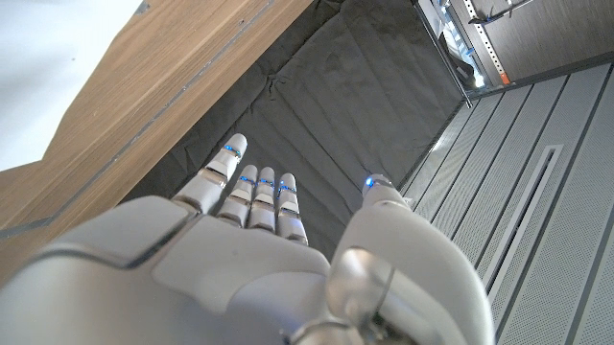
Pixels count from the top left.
Q1. please estimate depth for the white sheet at (58, 78)
Tell me briefly.
A1. About 6.5 in.

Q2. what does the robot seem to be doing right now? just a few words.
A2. holding its empty hand open

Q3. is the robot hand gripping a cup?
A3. no, there's no cup in the hand.

Q4. Which object, the surface at (551, 160) or the surface at (431, 96), has more distance to the camera? Tell me briefly.
A4. Farther: the surface at (551, 160)

Q5. Measure the white sheet at (58, 78) to the surface at (431, 96), straight line. Tell me briefly.
A5. Roughly 51.1 in.

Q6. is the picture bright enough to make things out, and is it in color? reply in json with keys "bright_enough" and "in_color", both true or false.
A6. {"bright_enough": true, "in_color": true}

